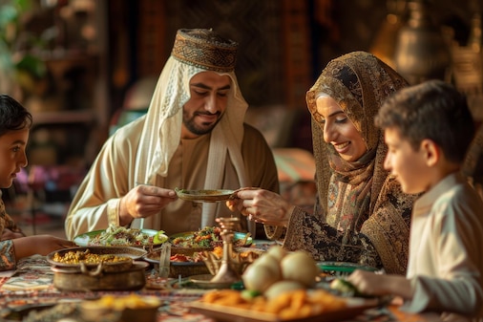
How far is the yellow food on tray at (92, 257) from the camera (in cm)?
302.7
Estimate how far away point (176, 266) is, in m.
3.041
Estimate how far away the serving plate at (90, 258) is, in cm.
320.1
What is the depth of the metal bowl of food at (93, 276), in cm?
274.6
